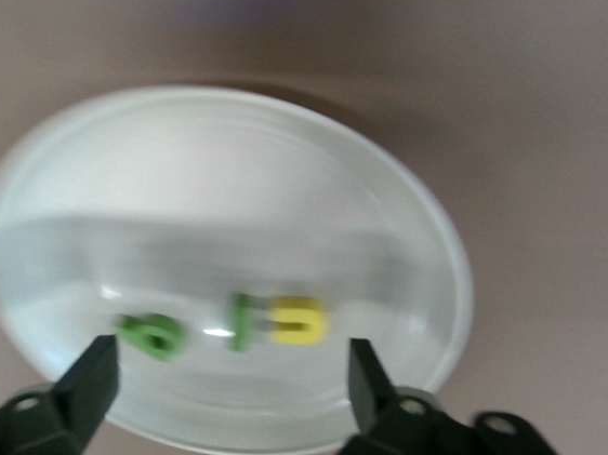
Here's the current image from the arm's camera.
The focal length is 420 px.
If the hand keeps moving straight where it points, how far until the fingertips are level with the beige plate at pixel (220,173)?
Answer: 1.1 cm from the fingertips.
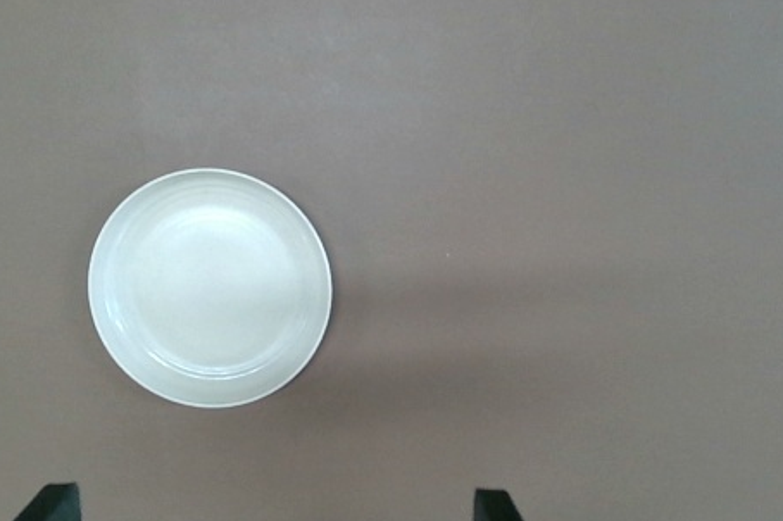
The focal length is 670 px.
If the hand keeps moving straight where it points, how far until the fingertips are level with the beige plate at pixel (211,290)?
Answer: 40.4 cm from the fingertips.
